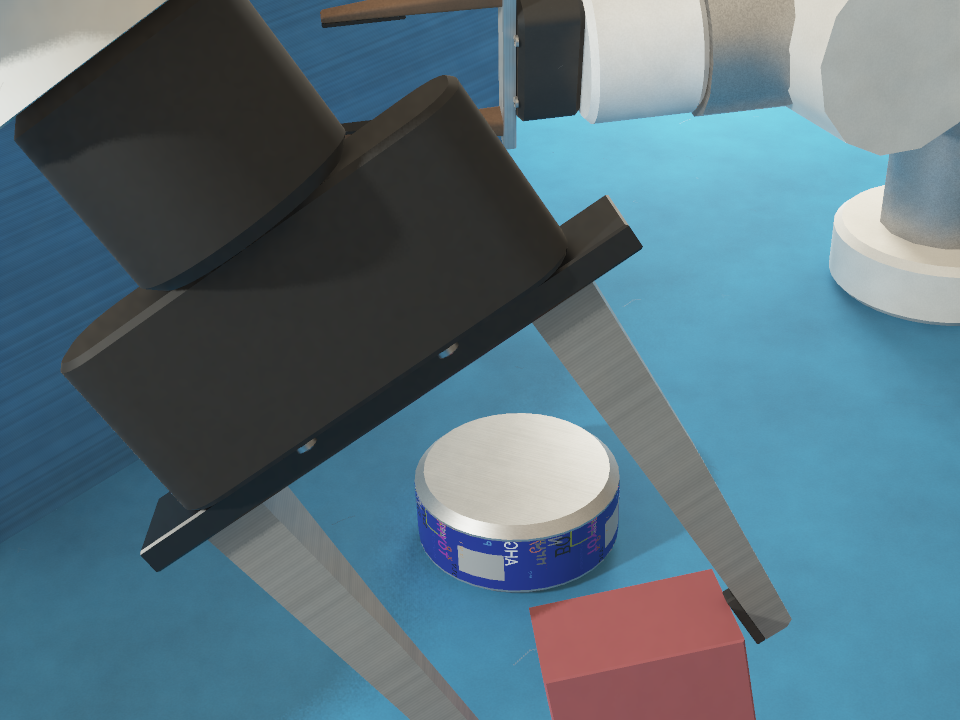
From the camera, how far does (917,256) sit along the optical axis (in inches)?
26.03

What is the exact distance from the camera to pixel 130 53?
0.673 feet

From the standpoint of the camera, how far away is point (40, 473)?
1.807 ft

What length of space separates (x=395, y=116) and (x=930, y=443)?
1.376 feet

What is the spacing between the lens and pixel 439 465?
0.522 metres

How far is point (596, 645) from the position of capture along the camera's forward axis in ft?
0.906

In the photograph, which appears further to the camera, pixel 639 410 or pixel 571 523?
pixel 571 523

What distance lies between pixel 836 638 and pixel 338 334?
0.311 m

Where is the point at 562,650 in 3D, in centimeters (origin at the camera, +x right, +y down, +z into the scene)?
(1.8, 6.4, 27.7)

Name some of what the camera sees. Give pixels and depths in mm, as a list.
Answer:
- can [517, 502]: 499 mm

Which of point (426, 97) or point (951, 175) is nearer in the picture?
point (426, 97)

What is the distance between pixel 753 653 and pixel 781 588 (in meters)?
0.039

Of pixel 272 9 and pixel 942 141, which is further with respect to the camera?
pixel 942 141

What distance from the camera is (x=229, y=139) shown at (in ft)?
0.699

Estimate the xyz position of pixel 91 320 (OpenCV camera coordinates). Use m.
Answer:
(-0.169, -0.017, 0.547)

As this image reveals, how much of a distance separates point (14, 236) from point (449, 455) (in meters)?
0.197

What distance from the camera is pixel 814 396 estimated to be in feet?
2.021

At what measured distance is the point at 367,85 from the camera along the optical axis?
25.18 inches
